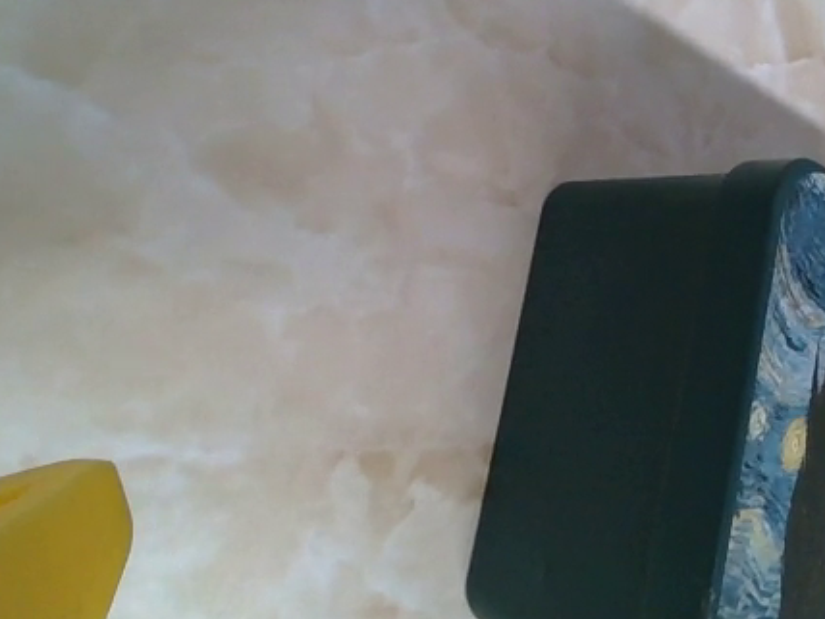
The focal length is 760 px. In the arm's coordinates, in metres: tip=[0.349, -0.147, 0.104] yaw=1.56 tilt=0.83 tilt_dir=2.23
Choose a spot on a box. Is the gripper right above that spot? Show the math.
Box: at (665, 417)
Going straight down, the gripper lands at: (232, 394)
Offset right in the picture ≈ 0.071 m
Offset up in the picture ≈ -0.004 m
Picture right, in the arm's axes = (cos(yaw), sin(yaw)) = (cos(1.56), sin(1.56)) = (0.011, 1.000)
Picture up, in the arm's axes = (-sin(yaw), cos(yaw)) = (-1.000, 0.011)
Move = offset right × picture right + offset up × picture up = 0.071 × (0.011, 1.000) + (-0.004) × (-1.000, 0.011) = (0.005, 0.071) m
New position = tip + move = (0.349, -0.147) + (0.005, 0.071) = (0.354, -0.076) m
Length of the move = √(0.005² + 0.071²) = 0.071 m
Lined up (within 0.02 m)? 0.071 ≥ 0.02, so no
